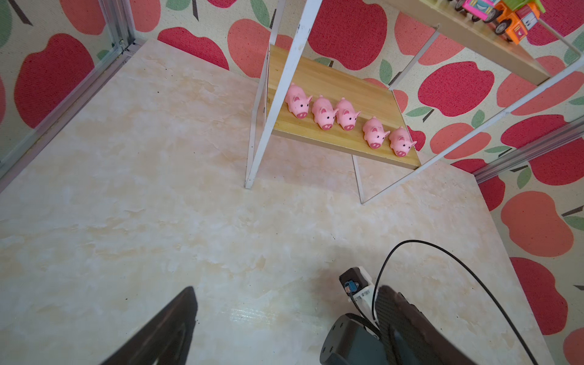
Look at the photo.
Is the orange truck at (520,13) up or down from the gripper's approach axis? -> Up
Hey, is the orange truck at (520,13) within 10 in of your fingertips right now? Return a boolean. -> False
